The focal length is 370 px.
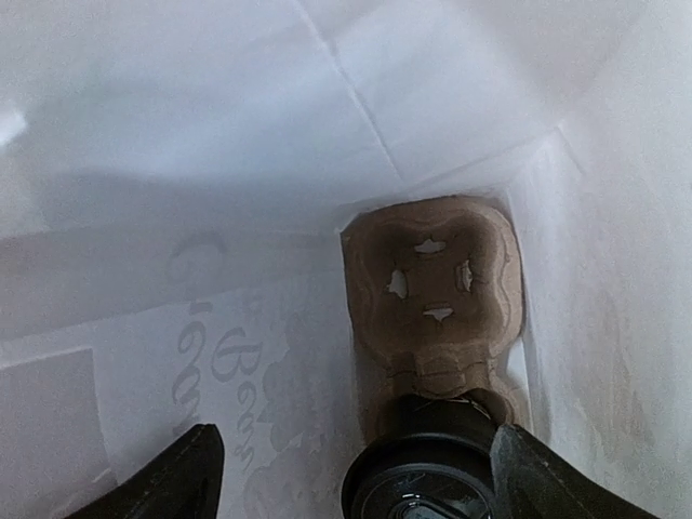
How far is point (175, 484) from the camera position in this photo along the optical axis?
0.069 metres

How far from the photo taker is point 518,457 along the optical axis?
7.9cm

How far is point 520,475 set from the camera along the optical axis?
7.7cm

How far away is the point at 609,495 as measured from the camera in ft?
0.165

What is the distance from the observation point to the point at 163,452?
0.248 ft
